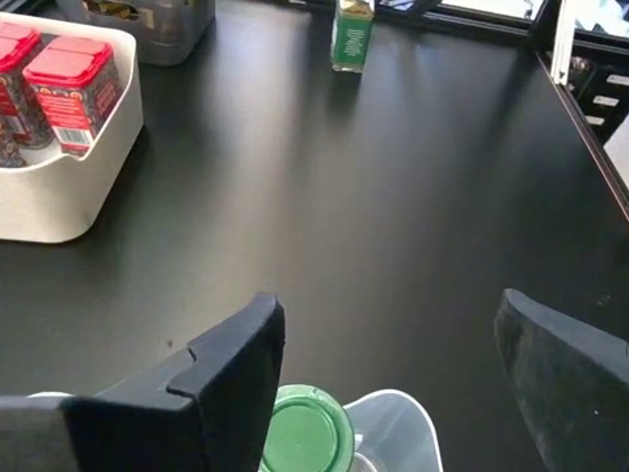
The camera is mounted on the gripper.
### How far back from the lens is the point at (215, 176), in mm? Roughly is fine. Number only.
408

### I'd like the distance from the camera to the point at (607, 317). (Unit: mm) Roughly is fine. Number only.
347

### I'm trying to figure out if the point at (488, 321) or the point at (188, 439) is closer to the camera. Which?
point at (188, 439)

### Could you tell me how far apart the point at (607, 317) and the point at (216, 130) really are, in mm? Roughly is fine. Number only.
412

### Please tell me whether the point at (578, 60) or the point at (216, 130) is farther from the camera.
point at (578, 60)

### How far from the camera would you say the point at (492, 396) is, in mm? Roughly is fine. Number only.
294

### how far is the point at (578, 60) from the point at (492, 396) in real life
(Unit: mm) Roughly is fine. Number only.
654

